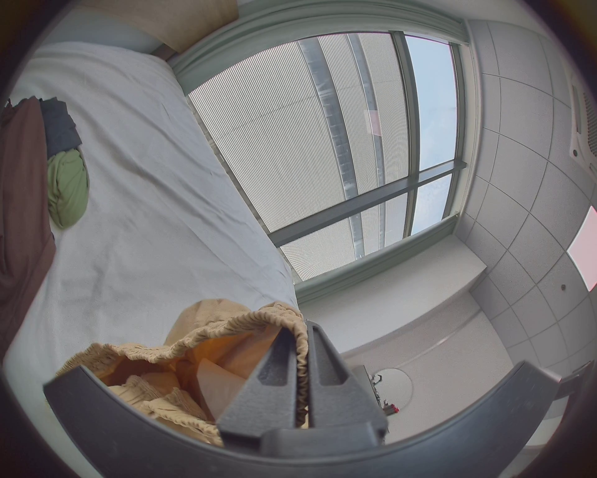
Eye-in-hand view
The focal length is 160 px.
**What is the depth value of the spot at (430, 213)?**
5.8 ft

**The spot at (179, 223) vs the spot at (202, 230): is the first one farther from the camera?**
No

**Determine whether the spot at (417, 180) or the spot at (433, 337) is closer to the camera.**
The spot at (417, 180)

